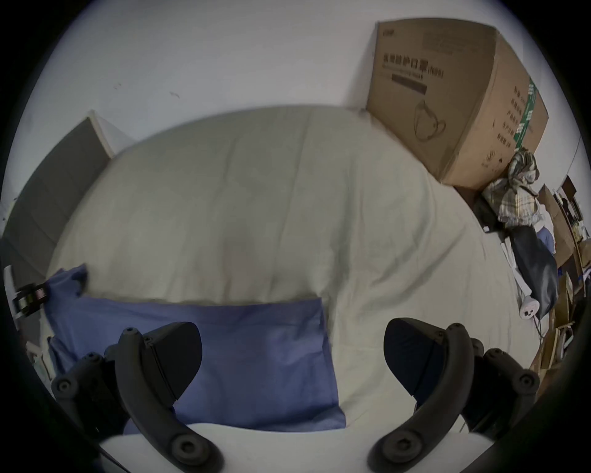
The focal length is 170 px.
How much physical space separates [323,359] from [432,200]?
1.220 ft

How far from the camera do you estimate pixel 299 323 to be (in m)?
0.18

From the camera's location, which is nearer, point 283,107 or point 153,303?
point 153,303

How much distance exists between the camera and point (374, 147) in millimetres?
407

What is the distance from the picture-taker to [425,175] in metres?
0.36

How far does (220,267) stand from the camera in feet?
0.71

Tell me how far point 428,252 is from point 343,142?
347 mm

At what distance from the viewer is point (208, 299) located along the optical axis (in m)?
0.19

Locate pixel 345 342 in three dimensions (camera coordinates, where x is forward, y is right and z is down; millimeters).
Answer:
(168, 56, 118)

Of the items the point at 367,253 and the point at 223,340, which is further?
the point at 367,253

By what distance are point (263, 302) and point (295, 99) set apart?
840 millimetres

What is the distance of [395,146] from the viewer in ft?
1.42

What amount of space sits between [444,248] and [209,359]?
0.39 meters

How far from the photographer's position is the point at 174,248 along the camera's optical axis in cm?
23.3

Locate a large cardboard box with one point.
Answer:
[448,106]

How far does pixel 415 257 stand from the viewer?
0.742 ft

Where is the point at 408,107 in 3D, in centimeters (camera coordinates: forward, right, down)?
(39.3, 37.1, -42.7)

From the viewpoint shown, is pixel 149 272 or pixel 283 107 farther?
pixel 283 107
